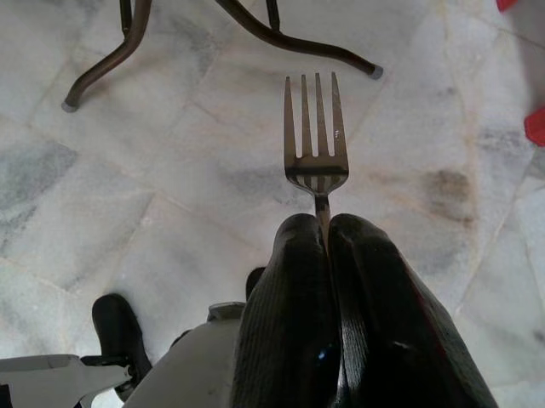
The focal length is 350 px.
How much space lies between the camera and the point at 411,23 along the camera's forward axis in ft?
2.35

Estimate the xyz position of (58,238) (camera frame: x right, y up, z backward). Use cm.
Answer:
(-41.4, -7.7, -67.1)

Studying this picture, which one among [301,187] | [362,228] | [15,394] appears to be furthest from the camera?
[15,394]

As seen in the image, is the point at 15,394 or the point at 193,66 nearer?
the point at 15,394

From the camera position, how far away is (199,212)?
66.6 centimetres

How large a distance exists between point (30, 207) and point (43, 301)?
0.617 ft

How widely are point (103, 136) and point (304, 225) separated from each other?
719mm

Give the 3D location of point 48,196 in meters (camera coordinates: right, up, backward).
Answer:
(-0.442, 0.006, -0.685)

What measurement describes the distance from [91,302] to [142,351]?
0.14 metres

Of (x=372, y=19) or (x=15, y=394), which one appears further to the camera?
(x=372, y=19)

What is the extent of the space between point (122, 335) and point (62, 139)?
41.4 centimetres

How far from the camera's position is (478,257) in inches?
25.61

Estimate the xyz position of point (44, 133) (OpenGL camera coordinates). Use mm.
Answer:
(-464, 139, -707)

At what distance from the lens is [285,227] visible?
0.290 ft

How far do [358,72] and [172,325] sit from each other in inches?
24.59

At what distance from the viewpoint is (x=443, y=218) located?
661mm

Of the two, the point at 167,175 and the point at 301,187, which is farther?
the point at 167,175

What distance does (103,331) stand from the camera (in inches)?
23.61

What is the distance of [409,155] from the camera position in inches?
26.66

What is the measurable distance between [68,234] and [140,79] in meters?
0.35

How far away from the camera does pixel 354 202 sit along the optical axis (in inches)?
26.19

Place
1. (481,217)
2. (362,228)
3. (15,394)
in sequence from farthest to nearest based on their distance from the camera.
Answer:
(481,217) > (15,394) > (362,228)

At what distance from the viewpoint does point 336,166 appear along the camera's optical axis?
12.2cm
